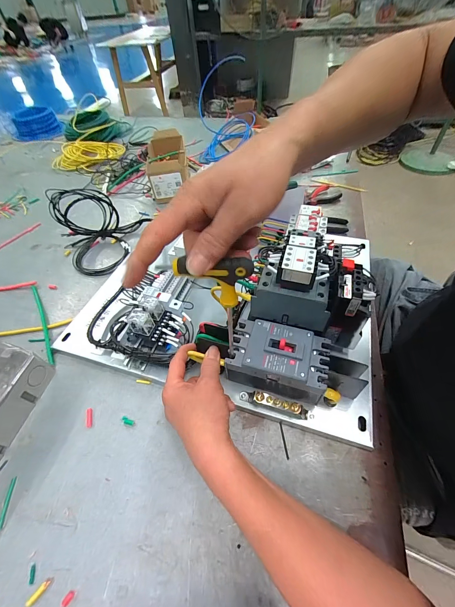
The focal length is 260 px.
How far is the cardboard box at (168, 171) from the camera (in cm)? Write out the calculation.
Edges: (156, 131), (168, 202)
True span ≈ 21.3 cm
Span in the image = √((168 - 156)² + (202 - 131)²) = 72 px
Depth = focal length × true span / span in the image = 260 × 21.3 / 72 = 76.9 cm
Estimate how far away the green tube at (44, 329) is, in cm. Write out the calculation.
Edges: (36, 285), (50, 363)
True span ≈ 14.8 cm
Span in the image = √((50 - 36)² + (363 - 285)²) = 79 px
Depth = focal length × true span / span in the image = 260 × 14.8 / 79 = 48.7 cm
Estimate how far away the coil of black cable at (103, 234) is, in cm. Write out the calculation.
Edges: (52, 218), (150, 218)
True span ≈ 21.8 cm
Span in the image = 150 - 52 = 98 px
Depth = focal length × true span / span in the image = 260 × 21.8 / 98 = 57.8 cm
